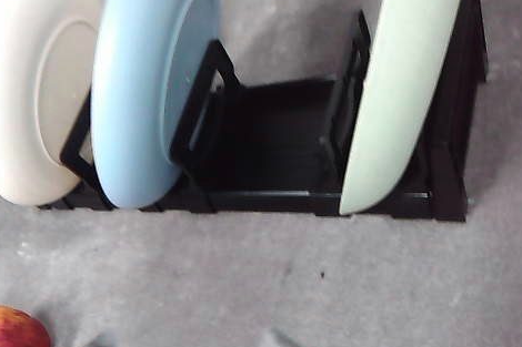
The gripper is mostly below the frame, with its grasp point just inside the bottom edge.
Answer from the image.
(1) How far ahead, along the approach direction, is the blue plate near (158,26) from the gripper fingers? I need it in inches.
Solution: 7.3
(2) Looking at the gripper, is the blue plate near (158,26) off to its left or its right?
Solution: left
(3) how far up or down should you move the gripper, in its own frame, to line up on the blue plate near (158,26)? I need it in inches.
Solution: 3.4 up
